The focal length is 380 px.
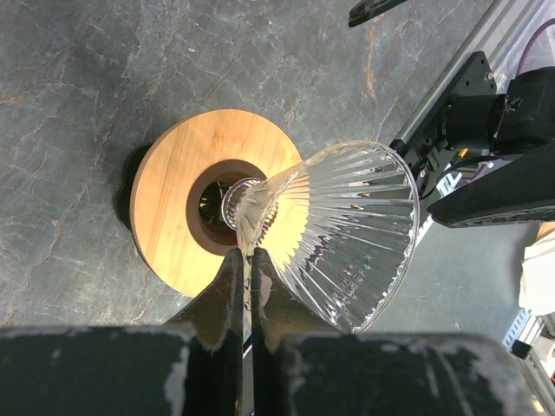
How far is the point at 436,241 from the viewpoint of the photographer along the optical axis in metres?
0.522

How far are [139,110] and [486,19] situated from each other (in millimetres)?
471

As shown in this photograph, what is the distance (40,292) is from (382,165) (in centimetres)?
25.3

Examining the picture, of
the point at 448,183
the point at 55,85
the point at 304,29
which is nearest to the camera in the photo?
the point at 55,85

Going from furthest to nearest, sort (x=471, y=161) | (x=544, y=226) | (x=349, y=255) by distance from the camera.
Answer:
(x=544, y=226) → (x=471, y=161) → (x=349, y=255)

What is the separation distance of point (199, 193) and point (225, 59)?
150 mm

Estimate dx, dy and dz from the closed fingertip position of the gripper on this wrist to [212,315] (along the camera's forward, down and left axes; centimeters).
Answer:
(-6.7, 0.5, 0.3)

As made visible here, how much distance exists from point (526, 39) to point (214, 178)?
57.2cm

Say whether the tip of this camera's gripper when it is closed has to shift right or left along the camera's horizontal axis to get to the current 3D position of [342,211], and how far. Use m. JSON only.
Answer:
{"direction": "right", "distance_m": 0.046}

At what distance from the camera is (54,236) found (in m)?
0.262

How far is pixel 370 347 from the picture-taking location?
0.033m

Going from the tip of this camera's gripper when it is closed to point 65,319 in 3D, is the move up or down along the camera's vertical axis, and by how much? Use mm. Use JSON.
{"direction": "down", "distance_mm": 66}

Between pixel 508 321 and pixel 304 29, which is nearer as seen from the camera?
pixel 304 29

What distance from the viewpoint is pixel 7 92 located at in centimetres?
23.2

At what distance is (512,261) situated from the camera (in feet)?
2.139

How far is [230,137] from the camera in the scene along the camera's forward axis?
224 mm

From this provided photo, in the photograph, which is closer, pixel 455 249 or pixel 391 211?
pixel 391 211

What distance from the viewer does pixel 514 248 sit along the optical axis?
25.54 inches

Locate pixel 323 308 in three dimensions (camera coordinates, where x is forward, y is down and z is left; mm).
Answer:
(197, 53, -24)

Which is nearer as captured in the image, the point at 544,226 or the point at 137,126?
the point at 137,126

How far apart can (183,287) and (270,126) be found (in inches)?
4.45

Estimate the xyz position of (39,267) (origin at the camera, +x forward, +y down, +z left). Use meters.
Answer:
(0.260, 0.043, 0.173)

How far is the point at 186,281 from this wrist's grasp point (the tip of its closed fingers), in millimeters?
88

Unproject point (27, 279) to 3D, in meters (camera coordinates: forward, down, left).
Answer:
(0.256, 0.052, 0.180)

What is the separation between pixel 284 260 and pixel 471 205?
107 mm

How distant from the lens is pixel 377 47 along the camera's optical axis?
1.332 ft

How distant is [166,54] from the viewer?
28.5cm
